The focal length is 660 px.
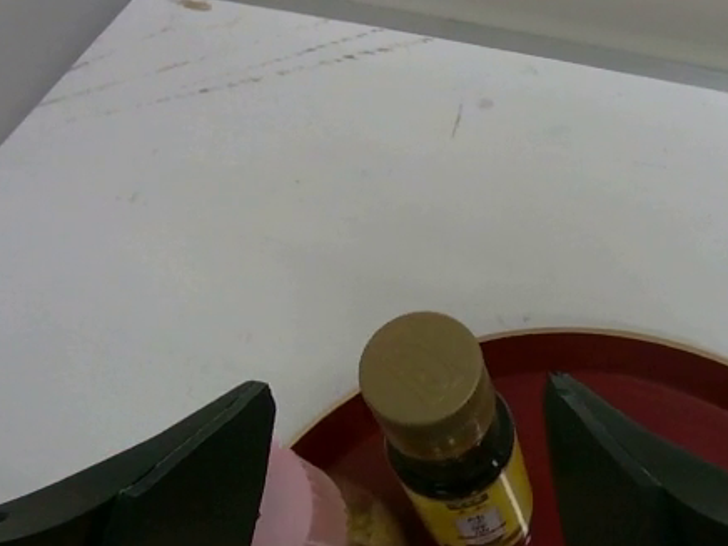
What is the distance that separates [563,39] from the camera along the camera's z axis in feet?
1.350

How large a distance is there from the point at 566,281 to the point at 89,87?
361 mm

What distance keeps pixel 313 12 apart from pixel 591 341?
0.325m

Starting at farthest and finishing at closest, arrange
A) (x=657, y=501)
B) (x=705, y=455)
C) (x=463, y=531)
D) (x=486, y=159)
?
(x=486, y=159)
(x=705, y=455)
(x=463, y=531)
(x=657, y=501)

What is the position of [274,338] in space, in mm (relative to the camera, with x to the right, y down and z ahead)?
(-45, 33, 338)

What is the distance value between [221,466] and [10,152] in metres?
0.424

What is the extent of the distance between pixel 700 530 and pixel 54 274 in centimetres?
39.8

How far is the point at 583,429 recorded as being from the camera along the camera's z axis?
108 millimetres

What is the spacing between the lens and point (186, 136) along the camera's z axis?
43.5cm

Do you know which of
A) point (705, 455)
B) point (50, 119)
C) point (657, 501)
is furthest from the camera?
point (50, 119)

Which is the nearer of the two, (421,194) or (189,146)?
(421,194)

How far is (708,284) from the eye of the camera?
11.73 inches

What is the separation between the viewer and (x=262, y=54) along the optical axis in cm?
46.1

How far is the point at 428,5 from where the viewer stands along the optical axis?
452mm

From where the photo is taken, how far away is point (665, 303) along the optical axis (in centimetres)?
29.8

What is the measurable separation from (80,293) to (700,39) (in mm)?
387

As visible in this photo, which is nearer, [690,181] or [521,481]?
[521,481]

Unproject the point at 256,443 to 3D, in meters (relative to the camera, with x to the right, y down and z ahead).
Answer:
(-0.022, 0.035, 0.135)

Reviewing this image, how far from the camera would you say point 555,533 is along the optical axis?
25.5 centimetres

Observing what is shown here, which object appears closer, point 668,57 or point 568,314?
point 568,314

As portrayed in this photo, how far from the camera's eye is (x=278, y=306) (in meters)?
0.348

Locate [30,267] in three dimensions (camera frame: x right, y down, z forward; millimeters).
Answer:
(-194, -2, 404)

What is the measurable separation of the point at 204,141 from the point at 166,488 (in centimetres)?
36.2
